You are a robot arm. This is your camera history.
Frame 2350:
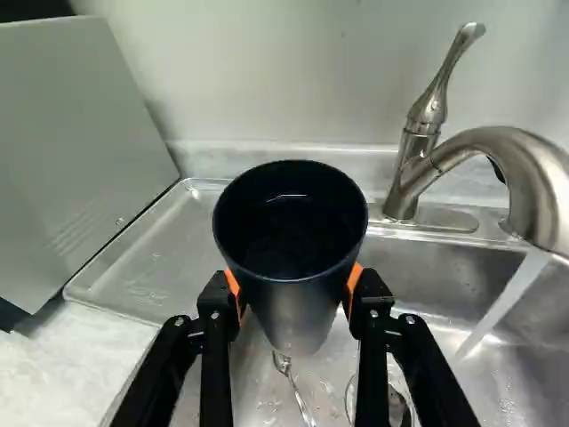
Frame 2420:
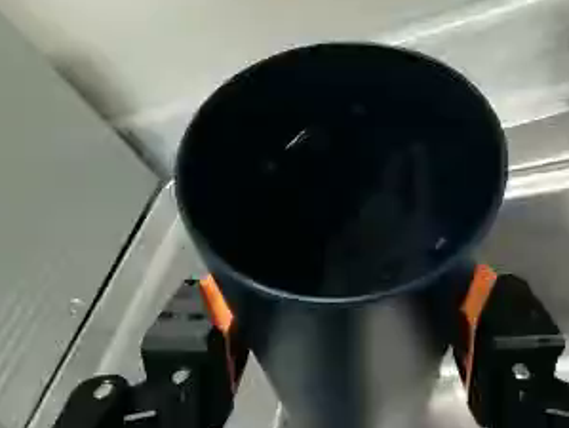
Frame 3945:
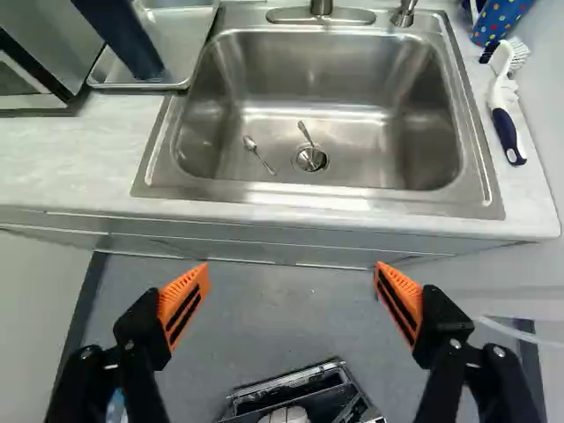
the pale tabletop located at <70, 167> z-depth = 36.0 cm
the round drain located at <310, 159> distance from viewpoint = 59.6 cm
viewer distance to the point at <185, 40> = 42.5 cm
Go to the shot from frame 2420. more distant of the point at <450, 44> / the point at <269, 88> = the point at <450, 44>
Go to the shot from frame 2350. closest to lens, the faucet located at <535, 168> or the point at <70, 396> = the faucet located at <535, 168>
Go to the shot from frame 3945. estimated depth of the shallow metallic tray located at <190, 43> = 42.3 cm
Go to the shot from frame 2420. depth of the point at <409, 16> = 40.5 cm
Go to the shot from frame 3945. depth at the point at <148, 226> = 35.9 cm
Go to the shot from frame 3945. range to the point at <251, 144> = 59.8 cm
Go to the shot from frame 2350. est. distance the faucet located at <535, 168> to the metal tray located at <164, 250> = 45.9 cm
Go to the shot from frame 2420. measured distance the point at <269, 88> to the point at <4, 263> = 35.7 cm
